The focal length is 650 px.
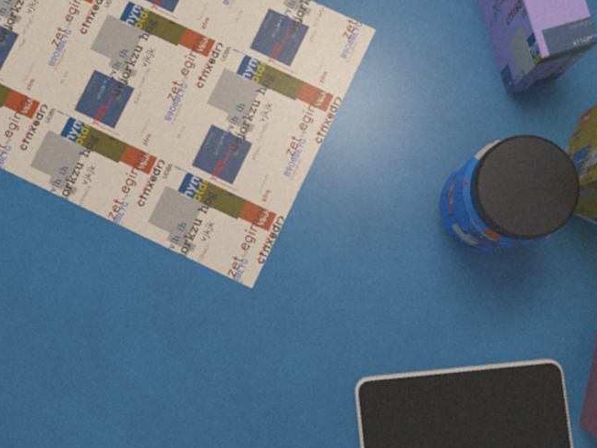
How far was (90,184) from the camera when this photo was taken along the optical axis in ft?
1.566

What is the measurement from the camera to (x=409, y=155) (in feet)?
1.529

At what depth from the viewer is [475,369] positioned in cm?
44.5

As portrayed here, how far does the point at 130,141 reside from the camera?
1.568 ft

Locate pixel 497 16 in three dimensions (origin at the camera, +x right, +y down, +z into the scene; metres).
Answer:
(0.137, -0.143, 0.439)

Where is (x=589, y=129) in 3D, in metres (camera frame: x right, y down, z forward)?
(0.194, -0.063, 0.424)

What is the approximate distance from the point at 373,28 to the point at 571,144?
0.165 m

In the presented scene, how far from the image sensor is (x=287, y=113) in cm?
47.3

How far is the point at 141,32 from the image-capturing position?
1.586 ft

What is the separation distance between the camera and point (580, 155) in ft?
1.364

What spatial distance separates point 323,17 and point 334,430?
0.298 metres

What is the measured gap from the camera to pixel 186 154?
1.558 ft

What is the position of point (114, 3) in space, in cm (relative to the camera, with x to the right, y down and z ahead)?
(-13.7, -16.5, 48.6)

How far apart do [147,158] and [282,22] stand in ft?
0.463

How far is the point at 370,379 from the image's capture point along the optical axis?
0.448 metres

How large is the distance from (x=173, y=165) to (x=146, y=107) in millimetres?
48
